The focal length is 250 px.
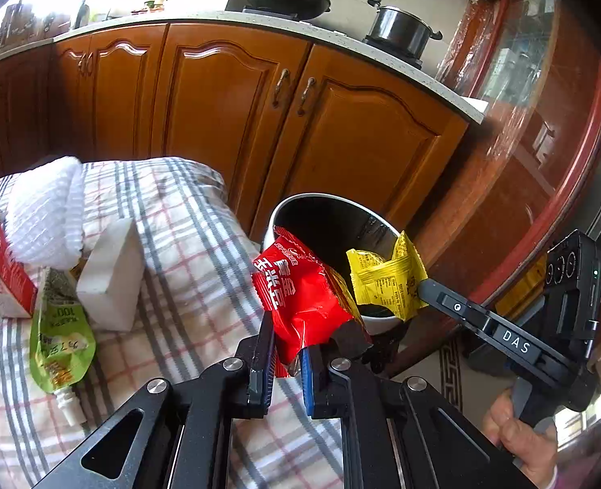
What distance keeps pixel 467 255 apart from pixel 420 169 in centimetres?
26.2

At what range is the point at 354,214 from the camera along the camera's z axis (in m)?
0.367

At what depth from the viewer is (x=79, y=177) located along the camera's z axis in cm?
12.8

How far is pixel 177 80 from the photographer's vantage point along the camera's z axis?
0.574 metres

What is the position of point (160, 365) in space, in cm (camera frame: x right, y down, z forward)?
(-9.9, 8.6, 14.2)

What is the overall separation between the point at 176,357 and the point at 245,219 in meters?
0.720

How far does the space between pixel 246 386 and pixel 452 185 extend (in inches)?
30.72

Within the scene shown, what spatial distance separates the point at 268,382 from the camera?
0.072m

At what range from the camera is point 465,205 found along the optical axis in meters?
0.550

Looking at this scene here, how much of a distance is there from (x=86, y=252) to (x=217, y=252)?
139mm

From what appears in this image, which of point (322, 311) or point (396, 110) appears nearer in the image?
point (322, 311)

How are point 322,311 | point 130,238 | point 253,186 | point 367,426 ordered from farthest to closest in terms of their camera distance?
1. point 253,186
2. point 130,238
3. point 322,311
4. point 367,426

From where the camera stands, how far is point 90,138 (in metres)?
0.737

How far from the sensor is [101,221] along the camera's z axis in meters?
0.207

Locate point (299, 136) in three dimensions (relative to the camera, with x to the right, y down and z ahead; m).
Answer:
(0.001, -0.293, 0.636)

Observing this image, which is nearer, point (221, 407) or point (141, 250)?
point (221, 407)

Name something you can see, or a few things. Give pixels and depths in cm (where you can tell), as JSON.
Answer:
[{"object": "white block", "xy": [112, 275], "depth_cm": 12.6}, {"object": "red snack wrapper", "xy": [301, 295], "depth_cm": 10.7}, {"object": "round bin", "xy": [275, 219], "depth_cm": 27.2}, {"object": "green spout pouch", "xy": [61, 348]}, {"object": "checked tablecloth", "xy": [183, 246], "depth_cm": 22.0}, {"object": "white cloth", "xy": [46, 210]}]

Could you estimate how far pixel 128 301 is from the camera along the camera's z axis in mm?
147
